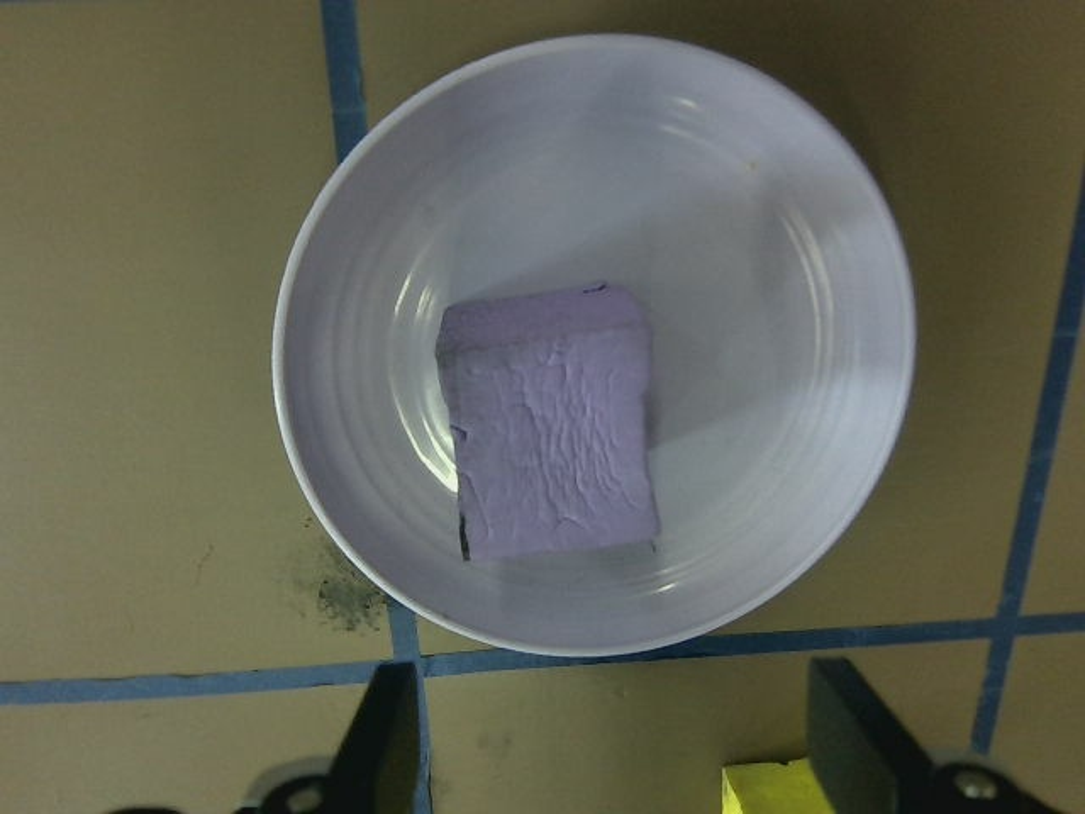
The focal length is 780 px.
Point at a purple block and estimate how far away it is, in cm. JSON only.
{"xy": [545, 372], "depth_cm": 20.4}
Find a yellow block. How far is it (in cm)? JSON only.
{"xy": [755, 787], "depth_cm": 32.1}
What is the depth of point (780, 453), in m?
0.276
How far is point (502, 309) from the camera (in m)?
0.240
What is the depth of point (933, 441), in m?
0.288
